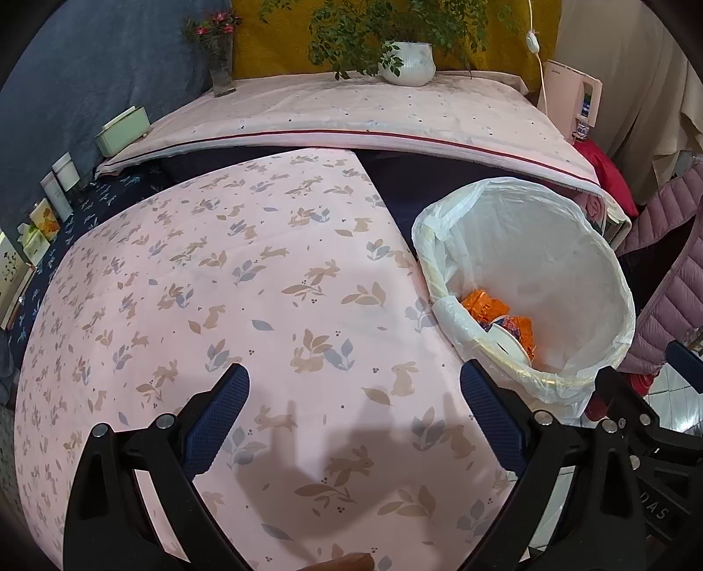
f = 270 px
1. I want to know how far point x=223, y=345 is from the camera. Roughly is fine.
20 cm.
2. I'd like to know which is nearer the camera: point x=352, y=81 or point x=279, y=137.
Point x=279, y=137.
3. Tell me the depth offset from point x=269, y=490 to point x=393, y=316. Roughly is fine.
7 cm.
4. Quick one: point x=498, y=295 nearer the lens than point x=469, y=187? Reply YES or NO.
NO.
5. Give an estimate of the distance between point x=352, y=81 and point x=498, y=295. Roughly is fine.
70 cm.
